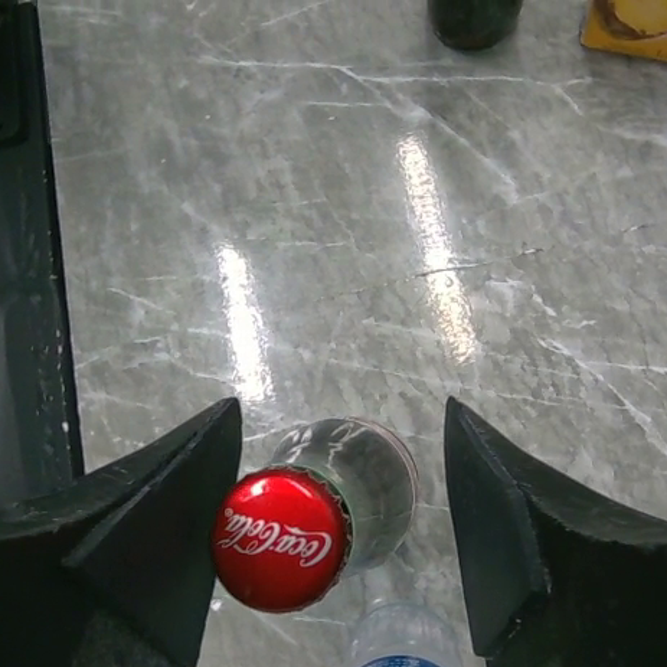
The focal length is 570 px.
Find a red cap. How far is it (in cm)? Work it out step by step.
Pixel: (280, 536)
Edges: (256, 609), (304, 473)
Apparent size = sqrt((304 - 256)**2 + (609 - 473)**2) = 144 px
True size ~ 2.7 cm
Depth = focal length * true size / apparent size = 570 * 2.7 / 144 = 10.7 cm
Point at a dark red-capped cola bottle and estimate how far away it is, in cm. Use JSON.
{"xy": [317, 517], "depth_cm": 10.7}
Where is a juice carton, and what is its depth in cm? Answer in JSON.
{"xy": [660, 29], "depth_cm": 34.7}
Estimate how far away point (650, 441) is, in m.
0.336
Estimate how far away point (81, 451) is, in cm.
36.7
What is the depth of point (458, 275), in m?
0.364
